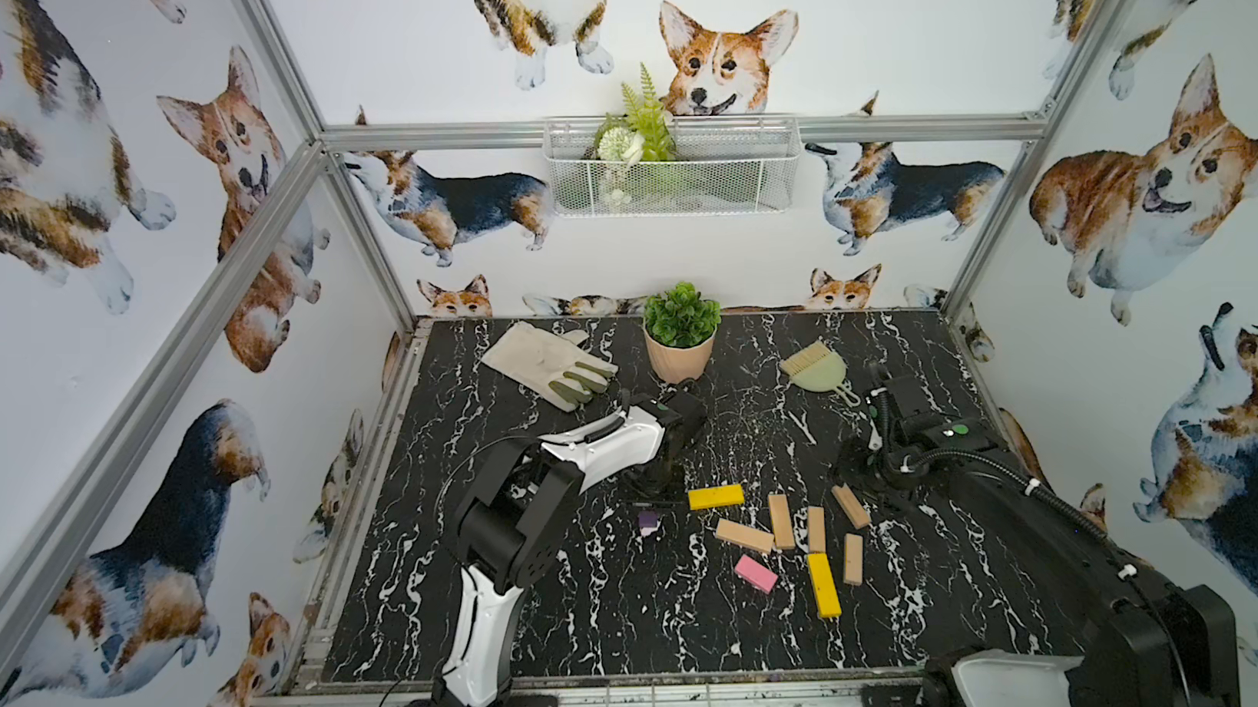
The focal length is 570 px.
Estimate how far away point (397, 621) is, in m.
0.85
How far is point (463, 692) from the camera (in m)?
0.63
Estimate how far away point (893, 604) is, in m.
0.85
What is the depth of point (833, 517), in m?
0.94
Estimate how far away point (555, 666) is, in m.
0.81
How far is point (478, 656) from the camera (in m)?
0.60
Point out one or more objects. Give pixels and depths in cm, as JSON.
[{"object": "pink block", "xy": [753, 573], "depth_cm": 87.6}, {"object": "tilted wooden block", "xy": [761, 539], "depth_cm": 91.3}, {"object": "short yellow block", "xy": [709, 497], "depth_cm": 95.7}, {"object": "small wooden block", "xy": [816, 517], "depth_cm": 93.5}, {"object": "long yellow block", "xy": [826, 599], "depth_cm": 85.2}, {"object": "small brush with dustpan", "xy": [817, 368], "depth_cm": 114.2}]
